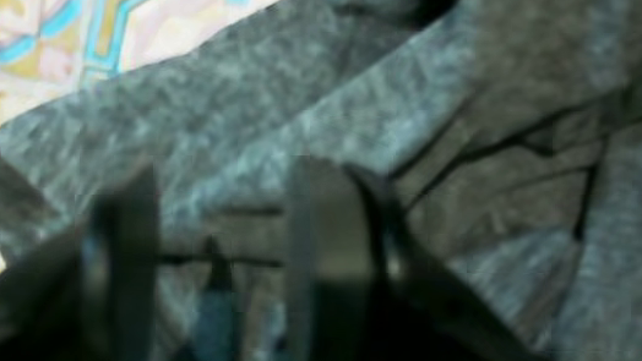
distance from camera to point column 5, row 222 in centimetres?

18.5

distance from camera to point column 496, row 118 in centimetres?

18.0

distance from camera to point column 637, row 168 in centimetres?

19.2

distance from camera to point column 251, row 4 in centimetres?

21.0

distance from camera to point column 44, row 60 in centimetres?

20.4

